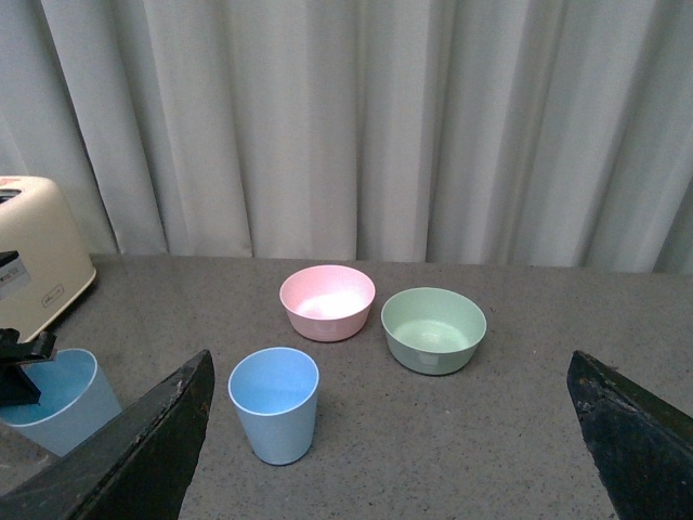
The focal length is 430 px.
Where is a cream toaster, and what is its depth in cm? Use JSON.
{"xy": [47, 268], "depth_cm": 54.0}
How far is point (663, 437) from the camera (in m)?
0.073
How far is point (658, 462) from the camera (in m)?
0.074
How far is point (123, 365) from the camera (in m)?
0.501
